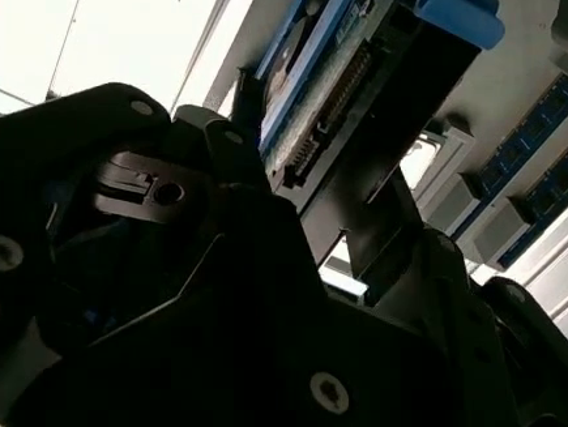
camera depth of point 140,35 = 10.1 inches
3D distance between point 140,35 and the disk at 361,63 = 7.1 inches
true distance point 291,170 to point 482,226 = 8.7 inches
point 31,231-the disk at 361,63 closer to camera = point 31,231
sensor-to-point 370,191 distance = 5.0 inches
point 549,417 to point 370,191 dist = 2.3 inches
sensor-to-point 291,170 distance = 4.9 inches
